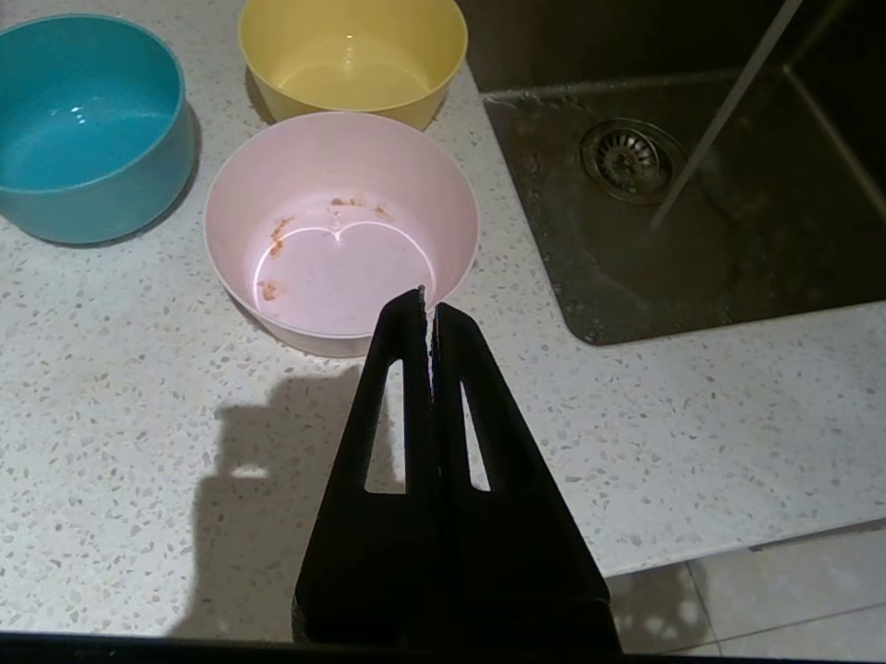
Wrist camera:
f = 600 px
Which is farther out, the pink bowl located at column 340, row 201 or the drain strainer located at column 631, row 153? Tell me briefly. The drain strainer is the more distant one.
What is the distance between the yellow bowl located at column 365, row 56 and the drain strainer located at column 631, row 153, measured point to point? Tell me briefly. I'd say 41.4 centimetres.
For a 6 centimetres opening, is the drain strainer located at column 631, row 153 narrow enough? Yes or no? no
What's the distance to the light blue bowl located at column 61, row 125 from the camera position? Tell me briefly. 33.2 centimetres from the camera.
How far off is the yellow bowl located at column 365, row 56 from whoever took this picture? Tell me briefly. Looks like 36.7 centimetres.
